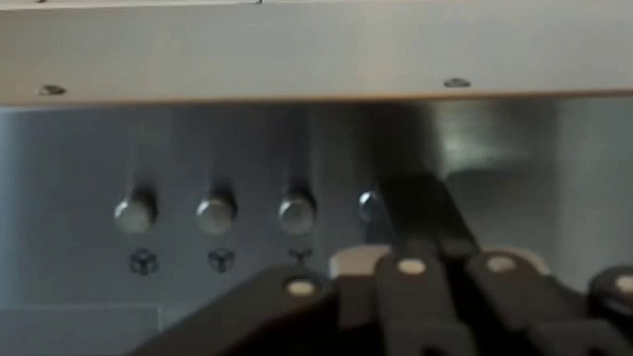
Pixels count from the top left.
Prompt: What's the depth to point (325, 202)?
(A) 171 mm
(B) 336 mm
(C) 662 mm
(D) 87 mm
Response: A

Prompt: What's the camera depth reading for point (13, 121)?
(A) 349 mm
(B) 160 mm
(C) 761 mm
(D) 73 mm
Response: B

Prompt: distance camera point (135, 236)
(A) 171 mm
(B) 270 mm
Response: A

Prompt: Find the real distance, not the image one, between point (135, 236) and point (574, 77).
(A) 103 mm
(B) 63 mm
(C) 168 mm
Response: A

Prompt: Point (201, 184) — depth?
(A) 168 mm
(B) 109 mm
(C) 70 mm
(D) 46 mm
Response: A

